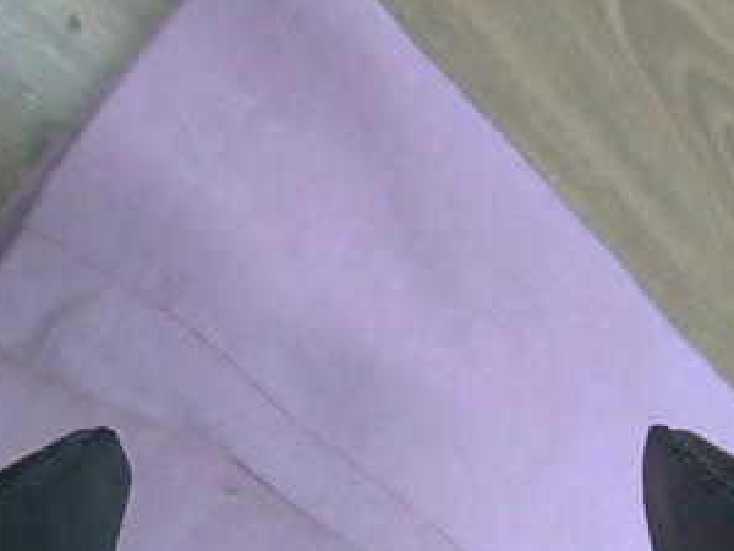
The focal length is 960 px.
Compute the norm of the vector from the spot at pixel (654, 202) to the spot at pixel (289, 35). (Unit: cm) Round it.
12cm.
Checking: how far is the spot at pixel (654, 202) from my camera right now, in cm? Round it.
28cm.
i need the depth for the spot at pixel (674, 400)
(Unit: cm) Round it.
29cm.
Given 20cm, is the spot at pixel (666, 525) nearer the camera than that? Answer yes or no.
Yes.
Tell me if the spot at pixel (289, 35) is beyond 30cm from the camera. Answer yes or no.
No.
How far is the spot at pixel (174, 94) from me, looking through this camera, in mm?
215mm.
